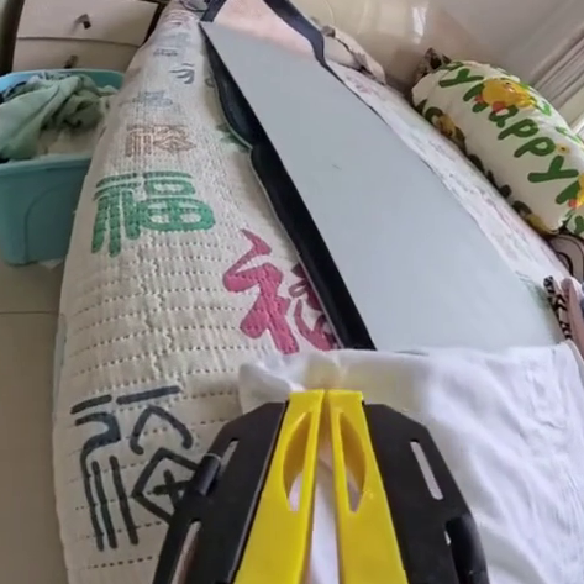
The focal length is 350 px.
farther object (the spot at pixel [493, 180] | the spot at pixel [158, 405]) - the spot at pixel [493, 180]
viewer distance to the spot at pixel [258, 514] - 2.6 inches
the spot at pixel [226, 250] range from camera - 9.7 inches
